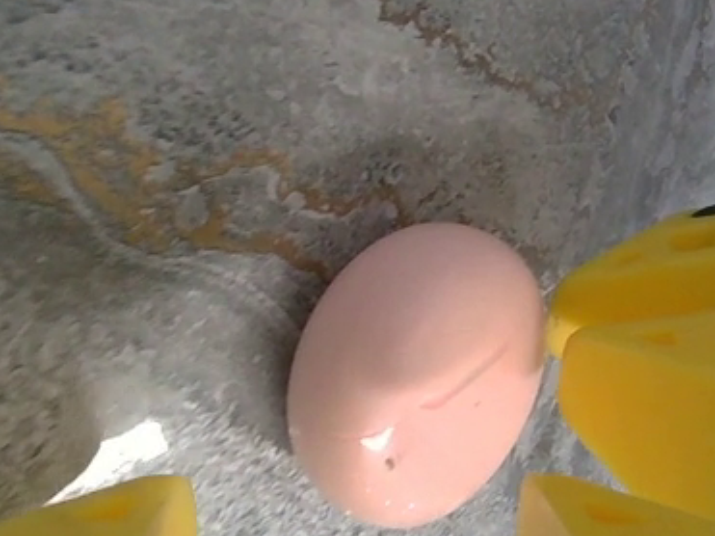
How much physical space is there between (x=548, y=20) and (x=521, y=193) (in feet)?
0.109

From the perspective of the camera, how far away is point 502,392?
12.2cm

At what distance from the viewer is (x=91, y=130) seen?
3.41 inches

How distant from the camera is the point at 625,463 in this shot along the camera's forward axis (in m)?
0.114

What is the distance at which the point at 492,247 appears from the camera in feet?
0.402

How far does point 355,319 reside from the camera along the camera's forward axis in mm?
109

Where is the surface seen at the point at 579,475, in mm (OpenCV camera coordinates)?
(58, 54, 201)

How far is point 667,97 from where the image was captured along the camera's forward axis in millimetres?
180

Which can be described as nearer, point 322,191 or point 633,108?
point 322,191

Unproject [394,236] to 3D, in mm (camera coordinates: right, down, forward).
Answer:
(6, -5, 118)

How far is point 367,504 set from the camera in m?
0.114

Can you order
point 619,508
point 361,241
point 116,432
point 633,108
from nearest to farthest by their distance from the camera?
point 619,508 < point 116,432 < point 361,241 < point 633,108

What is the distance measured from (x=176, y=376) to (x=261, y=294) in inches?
0.66

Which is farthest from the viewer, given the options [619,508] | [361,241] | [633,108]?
[633,108]

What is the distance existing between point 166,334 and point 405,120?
0.051 metres

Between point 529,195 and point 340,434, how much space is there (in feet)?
0.224

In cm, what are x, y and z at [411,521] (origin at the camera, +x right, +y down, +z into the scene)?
(0.8, 4.0, 12.1)

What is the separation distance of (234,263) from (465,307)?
0.115 feet

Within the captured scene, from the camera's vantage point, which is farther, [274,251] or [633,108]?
[633,108]

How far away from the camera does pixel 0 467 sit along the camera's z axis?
9.1cm

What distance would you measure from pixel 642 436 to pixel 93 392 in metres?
0.077

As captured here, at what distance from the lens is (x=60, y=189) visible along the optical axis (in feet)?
0.283

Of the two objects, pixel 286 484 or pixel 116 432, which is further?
pixel 286 484
